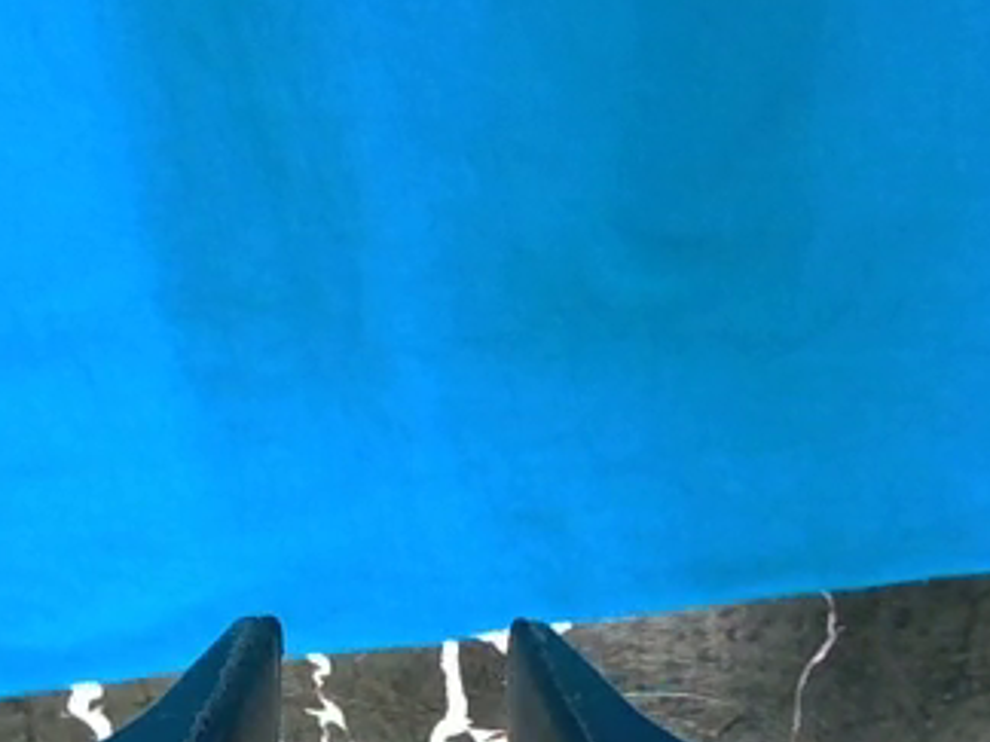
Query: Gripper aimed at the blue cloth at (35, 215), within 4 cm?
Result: No.
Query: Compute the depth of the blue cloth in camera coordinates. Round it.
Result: Roughly 18 cm.
